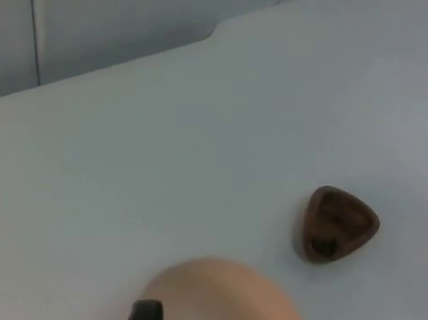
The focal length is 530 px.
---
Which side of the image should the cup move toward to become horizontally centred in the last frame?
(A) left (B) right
A
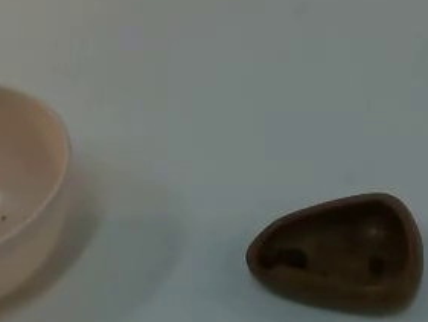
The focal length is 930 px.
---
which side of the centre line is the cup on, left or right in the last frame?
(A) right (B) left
A
